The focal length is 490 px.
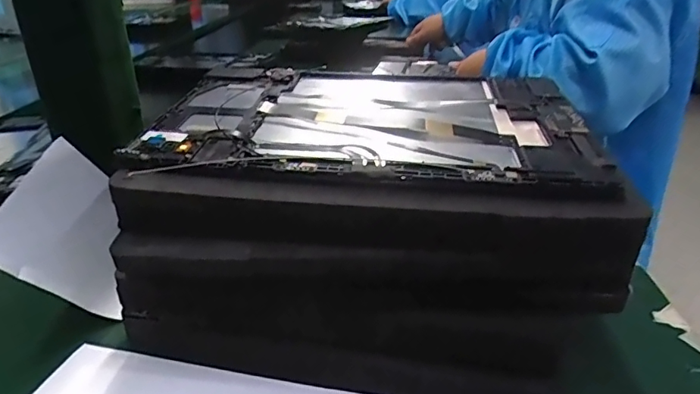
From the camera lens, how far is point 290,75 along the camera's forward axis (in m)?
0.345

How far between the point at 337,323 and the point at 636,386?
160mm

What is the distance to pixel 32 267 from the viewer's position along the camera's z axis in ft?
0.890

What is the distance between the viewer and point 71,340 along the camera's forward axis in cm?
30.1

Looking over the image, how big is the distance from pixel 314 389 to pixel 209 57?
86.3 centimetres

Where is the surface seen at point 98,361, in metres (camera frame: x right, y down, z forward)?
(-0.145, 0.095, 0.286)

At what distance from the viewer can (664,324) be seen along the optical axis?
30.6 centimetres

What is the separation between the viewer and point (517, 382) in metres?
0.247

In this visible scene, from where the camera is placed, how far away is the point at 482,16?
3.120 ft

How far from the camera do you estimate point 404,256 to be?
0.751 ft

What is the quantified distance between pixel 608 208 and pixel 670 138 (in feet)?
1.830

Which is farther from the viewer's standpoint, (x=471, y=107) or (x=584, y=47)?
(x=584, y=47)

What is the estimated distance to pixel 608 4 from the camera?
551 millimetres

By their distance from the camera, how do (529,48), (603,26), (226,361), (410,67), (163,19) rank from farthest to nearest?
(163,19) > (410,67) > (529,48) > (603,26) > (226,361)

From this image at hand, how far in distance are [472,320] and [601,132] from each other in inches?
19.95

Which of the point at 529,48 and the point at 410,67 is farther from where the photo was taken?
the point at 410,67

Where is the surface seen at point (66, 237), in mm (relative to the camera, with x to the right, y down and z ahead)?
(-163, 23, 283)

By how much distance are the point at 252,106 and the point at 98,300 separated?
152 millimetres

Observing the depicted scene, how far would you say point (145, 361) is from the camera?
0.284 m

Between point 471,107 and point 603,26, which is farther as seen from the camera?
point 603,26

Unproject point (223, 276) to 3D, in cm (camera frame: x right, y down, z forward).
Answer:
(-5.9, 3.7, 23.2)

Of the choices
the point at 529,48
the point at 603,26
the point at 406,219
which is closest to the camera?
the point at 406,219

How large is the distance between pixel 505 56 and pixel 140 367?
1.801ft
